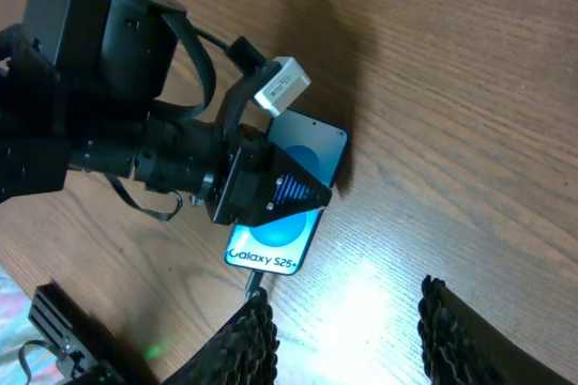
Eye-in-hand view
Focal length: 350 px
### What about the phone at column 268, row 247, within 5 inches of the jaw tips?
no

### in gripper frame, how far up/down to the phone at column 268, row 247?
down 4.3 inches

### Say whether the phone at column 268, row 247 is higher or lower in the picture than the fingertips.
higher

